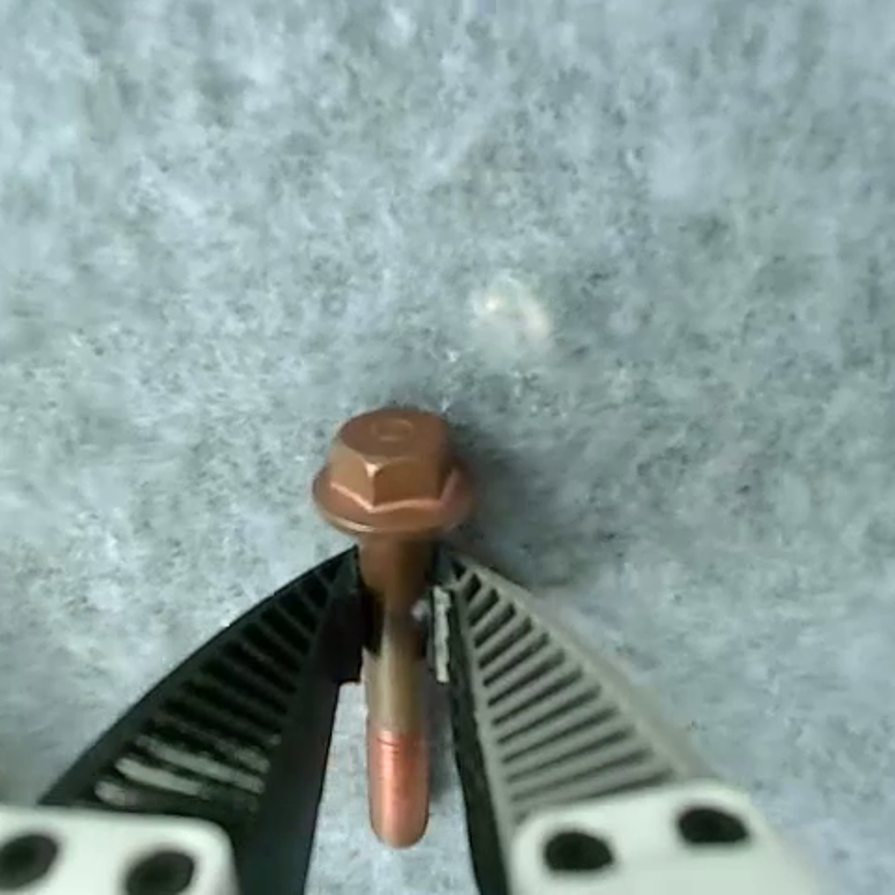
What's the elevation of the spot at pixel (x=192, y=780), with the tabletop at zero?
Its height is 4.1 centimeters.
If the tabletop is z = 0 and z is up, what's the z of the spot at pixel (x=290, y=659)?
It's 2.2 centimeters up.
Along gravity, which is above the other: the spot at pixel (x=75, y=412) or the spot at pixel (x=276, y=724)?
The spot at pixel (x=276, y=724) is higher.
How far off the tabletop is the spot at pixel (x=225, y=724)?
Its height is 3.4 centimeters.
